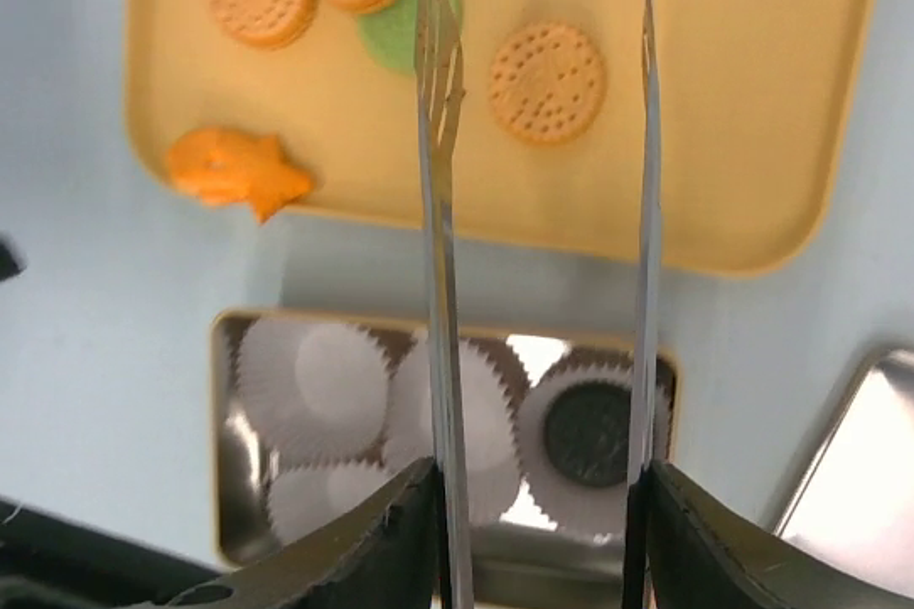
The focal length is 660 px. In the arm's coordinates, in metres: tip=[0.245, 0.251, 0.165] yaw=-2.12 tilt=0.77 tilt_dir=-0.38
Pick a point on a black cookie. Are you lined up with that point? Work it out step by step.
Black cookie: at (591, 431)
Going straight down, the gripper lands at: (597, 395)
Error right in the image ≈ -0.003 m
Error up in the image ≈ -0.016 m
Image right, in the arm's axes = (cos(yaw), sin(yaw)) = (cos(-2.12), sin(-2.12)) = (-0.522, -0.853)
Image up, in the arm's axes = (-sin(yaw), cos(yaw)) = (0.853, -0.522)
Move = error right × image right + error up × image up = -0.003 × (-0.522, -0.853) + (-0.016) × (0.853, -0.522) = (-0.012, 0.011) m
New position = tip + move = (0.245, 0.251) + (-0.012, 0.011) = (0.233, 0.262) m
Length of the move = √((-0.012)² + 0.011²) = 0.016 m
Lined up (within 0.02 m)? 0.016 < 0.02, so yes
